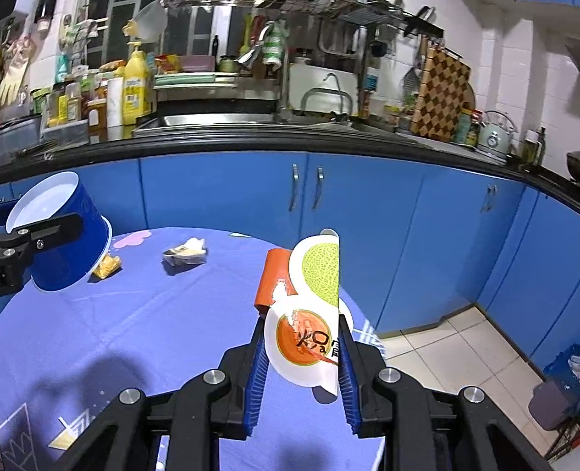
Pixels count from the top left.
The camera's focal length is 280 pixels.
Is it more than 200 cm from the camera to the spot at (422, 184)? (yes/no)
No.
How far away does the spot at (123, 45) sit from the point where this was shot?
89.2 cm or so.
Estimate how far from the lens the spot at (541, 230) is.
Roughly 86.9 cm from the viewpoint.
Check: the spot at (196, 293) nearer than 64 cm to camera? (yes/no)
Yes.
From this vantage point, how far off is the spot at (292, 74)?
94.0 cm, roughly.
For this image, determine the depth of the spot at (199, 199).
Approximately 59.3 cm.
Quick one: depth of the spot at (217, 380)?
Estimated at 7.2 cm.
